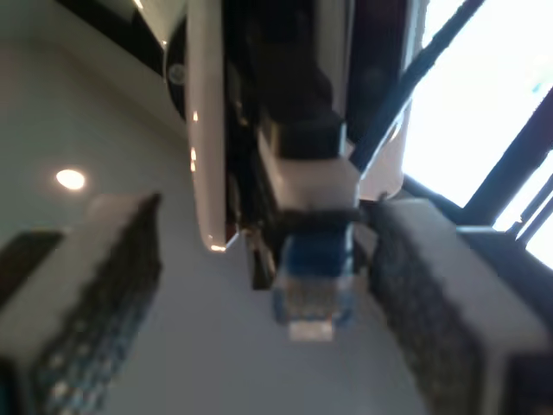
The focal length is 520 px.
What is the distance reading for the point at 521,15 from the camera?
106.61 inches

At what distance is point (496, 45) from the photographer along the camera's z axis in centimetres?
281.0

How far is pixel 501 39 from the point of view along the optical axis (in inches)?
109.76
